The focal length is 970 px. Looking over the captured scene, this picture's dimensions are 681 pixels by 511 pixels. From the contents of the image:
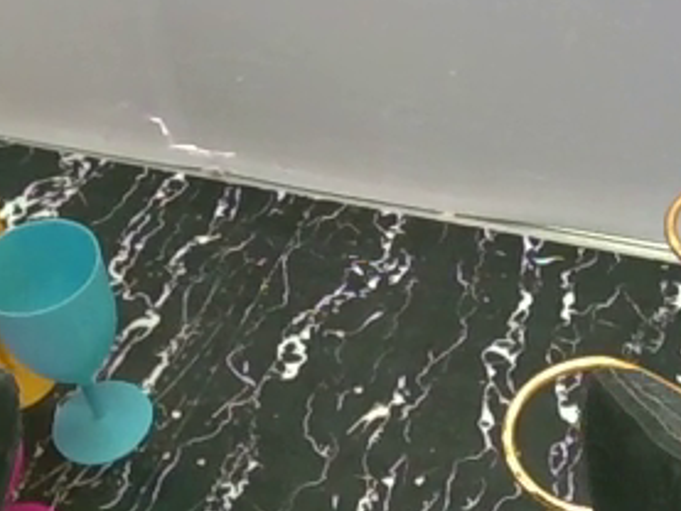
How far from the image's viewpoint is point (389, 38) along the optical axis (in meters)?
0.778

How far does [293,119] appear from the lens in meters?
0.870

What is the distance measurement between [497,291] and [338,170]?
7.87 inches

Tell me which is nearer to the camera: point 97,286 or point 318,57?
point 97,286

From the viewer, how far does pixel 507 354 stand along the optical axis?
72.8 centimetres

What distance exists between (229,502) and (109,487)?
0.288ft

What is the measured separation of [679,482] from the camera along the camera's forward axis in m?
0.109

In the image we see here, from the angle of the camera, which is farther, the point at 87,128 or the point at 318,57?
the point at 87,128

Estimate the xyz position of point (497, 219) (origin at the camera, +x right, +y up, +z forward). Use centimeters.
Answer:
(13.6, 3.0, 83.5)

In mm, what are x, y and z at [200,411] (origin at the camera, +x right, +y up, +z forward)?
(-103, -116, 715)

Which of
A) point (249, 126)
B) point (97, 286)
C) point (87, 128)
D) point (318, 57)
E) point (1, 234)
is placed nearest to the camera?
point (97, 286)

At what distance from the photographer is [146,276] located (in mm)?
823

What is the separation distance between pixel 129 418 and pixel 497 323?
0.289m

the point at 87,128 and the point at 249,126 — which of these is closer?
the point at 249,126

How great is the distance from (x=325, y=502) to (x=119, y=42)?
0.469 meters

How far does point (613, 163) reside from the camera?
30.72 inches

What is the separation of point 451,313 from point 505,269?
0.065 meters

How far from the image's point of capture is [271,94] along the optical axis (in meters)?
0.859

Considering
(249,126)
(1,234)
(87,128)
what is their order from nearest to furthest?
1. (1,234)
2. (249,126)
3. (87,128)

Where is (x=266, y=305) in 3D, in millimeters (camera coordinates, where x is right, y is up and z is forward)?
(-60, -41, 787)

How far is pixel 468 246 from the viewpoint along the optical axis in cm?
81.4

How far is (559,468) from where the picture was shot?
25.72 inches

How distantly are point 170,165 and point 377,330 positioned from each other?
0.964 ft
